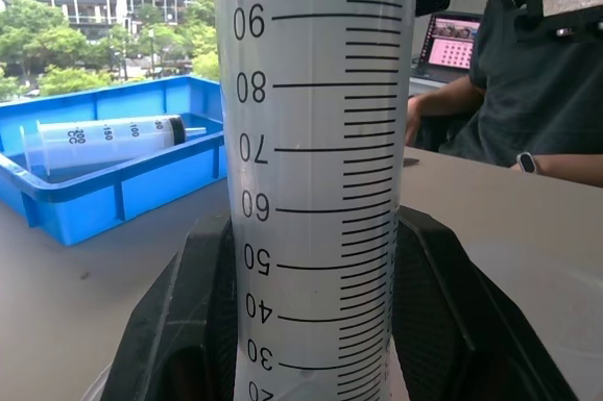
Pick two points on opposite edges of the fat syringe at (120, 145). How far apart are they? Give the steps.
True size ≈ 15.1 cm
Endpoints: (25, 153), (185, 140)
Size in pixels = √((185 − 25)² + (153 − 140)²) = 161 px
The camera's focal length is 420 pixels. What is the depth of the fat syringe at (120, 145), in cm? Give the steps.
Distance = focal length × true size ÷ size in pixels = 420 × 15.1 ÷ 161 = 39.4 cm
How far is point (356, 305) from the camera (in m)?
0.076
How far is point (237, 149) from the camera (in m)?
0.073
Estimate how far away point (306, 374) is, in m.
0.079
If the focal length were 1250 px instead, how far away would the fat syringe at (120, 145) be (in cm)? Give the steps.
Distance = focal length × true size ÷ size in pixels = 1250 × 15.1 ÷ 161 = 117.2 cm
